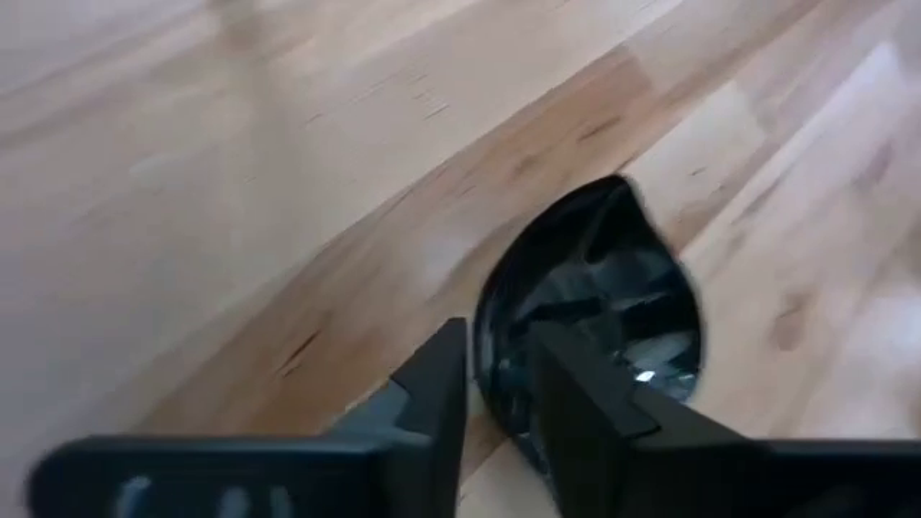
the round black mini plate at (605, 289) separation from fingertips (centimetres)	5.2
